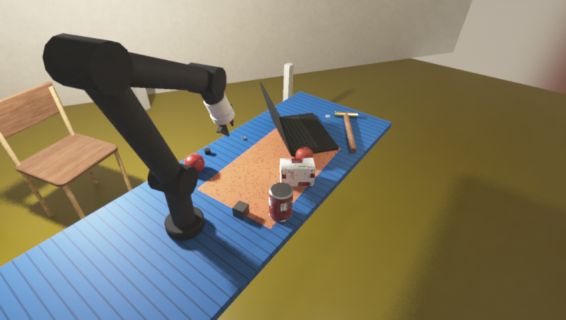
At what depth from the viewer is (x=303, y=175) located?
105.8cm

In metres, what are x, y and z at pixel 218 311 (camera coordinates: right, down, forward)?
(-0.156, 0.368, 0.730)

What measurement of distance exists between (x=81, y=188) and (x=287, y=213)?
7.053 ft

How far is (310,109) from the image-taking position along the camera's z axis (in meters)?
1.550

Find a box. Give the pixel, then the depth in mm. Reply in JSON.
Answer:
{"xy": [298, 171], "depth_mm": 1045}

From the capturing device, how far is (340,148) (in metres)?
1.285

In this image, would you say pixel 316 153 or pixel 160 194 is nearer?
pixel 160 194

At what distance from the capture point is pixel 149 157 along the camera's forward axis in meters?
0.673

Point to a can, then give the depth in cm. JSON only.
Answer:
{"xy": [280, 202], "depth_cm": 89.4}

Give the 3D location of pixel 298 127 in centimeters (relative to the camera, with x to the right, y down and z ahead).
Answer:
(6.9, -14.9, 138.3)

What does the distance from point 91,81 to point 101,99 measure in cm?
6.4

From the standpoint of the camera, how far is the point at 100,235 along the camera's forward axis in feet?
2.931

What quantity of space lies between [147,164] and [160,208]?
0.336 meters

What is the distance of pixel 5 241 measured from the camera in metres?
1.962

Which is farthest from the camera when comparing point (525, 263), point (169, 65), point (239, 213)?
point (525, 263)

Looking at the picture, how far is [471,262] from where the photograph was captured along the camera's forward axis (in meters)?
1.939

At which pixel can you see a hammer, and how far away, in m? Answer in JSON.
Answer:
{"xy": [348, 127], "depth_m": 1.373}

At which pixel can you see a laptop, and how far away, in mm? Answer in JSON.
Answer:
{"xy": [300, 131], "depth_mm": 1361}

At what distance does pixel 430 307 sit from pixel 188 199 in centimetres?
156.5

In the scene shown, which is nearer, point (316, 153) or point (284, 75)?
point (316, 153)

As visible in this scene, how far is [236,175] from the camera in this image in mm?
1125
